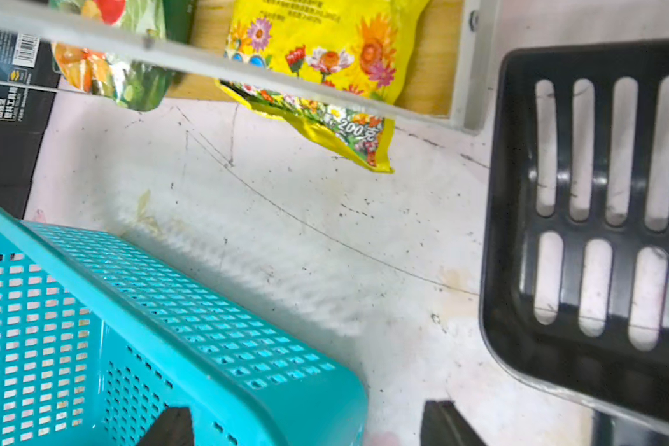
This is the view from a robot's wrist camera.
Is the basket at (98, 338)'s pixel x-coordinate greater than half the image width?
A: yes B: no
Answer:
B
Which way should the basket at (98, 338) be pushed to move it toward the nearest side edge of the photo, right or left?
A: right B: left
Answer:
B
